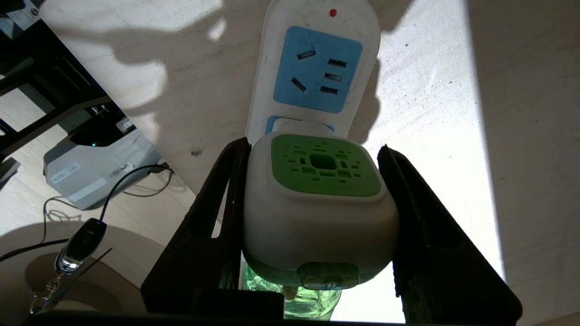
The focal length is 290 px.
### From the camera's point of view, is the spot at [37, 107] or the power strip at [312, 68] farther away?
The spot at [37, 107] is more distant.

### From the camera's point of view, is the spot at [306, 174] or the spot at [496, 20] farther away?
The spot at [496, 20] is more distant.

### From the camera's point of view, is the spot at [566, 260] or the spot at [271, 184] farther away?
The spot at [566, 260] is more distant.

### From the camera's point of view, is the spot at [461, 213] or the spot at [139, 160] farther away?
The spot at [139, 160] is more distant.

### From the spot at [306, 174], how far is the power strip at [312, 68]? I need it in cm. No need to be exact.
6 cm

